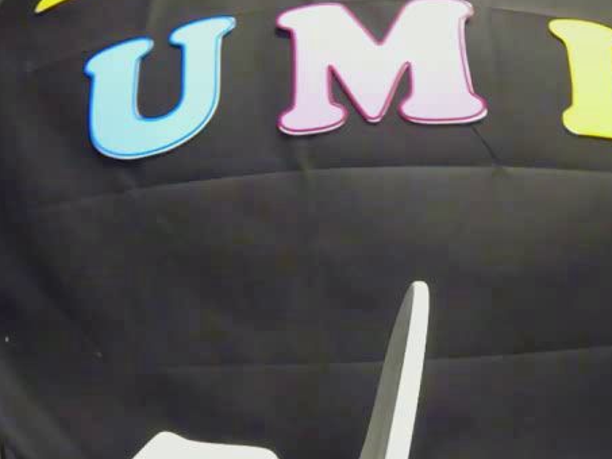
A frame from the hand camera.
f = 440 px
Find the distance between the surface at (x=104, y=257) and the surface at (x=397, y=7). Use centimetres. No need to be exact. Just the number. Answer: 72
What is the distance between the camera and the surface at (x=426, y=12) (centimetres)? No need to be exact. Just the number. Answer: 69
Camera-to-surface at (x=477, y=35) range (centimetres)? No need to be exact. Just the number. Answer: 68
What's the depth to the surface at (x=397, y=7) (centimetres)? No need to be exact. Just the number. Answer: 70
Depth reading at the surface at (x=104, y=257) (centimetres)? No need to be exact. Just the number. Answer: 76
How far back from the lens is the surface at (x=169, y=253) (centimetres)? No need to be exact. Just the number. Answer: 74
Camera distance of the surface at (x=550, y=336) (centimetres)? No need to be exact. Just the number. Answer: 65
